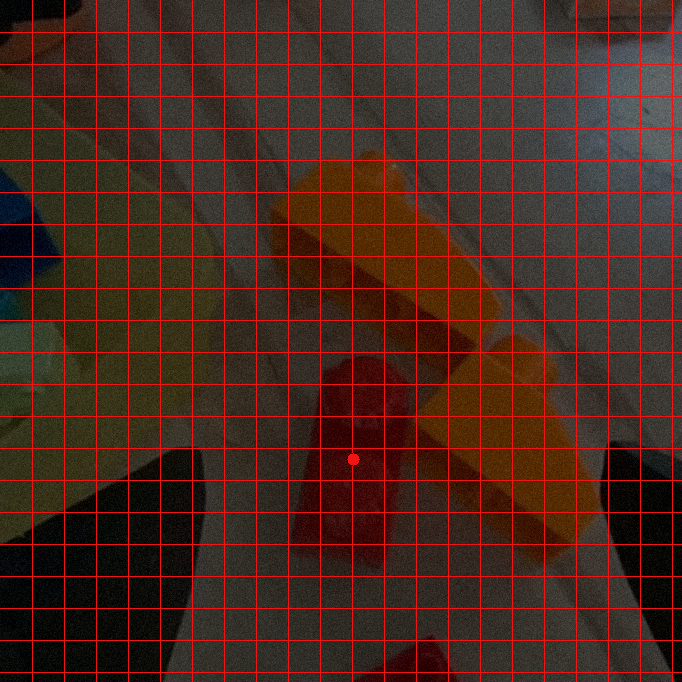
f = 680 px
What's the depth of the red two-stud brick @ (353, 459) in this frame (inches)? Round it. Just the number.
8
